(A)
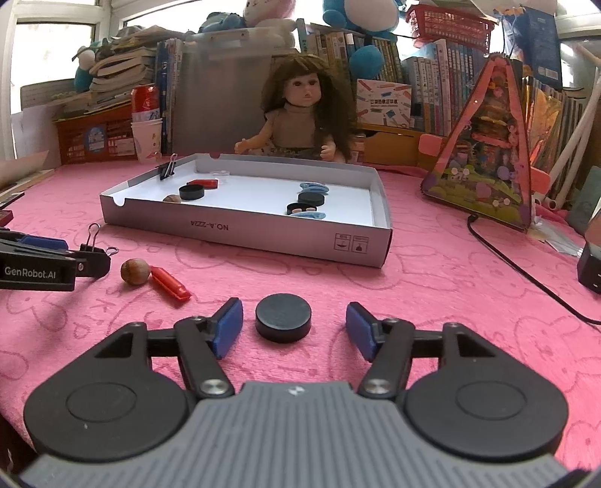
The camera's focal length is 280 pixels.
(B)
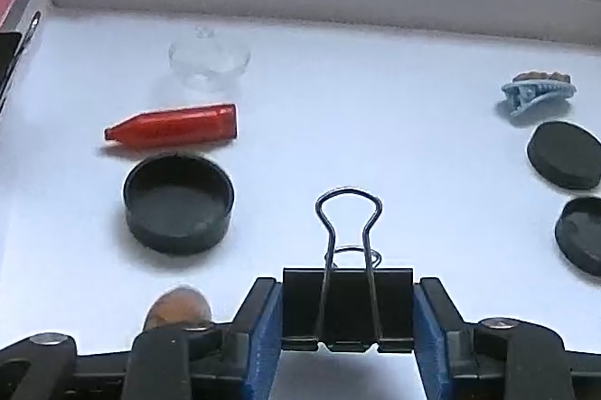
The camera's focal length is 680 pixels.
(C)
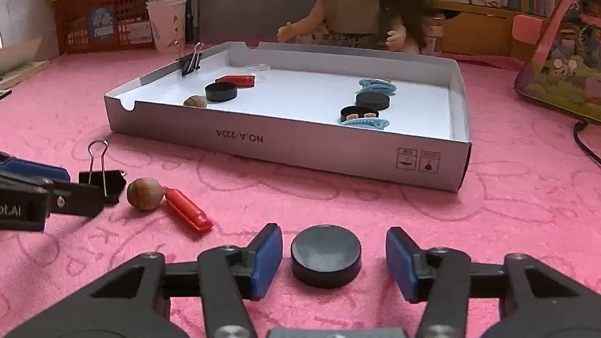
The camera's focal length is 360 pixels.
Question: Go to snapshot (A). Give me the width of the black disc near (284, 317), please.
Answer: 3.1 cm

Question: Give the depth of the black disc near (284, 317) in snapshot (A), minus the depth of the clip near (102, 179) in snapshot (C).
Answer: -3.9 cm

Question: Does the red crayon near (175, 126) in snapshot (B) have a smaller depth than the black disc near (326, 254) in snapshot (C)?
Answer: no

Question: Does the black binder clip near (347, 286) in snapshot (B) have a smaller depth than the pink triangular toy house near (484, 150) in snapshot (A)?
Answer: yes

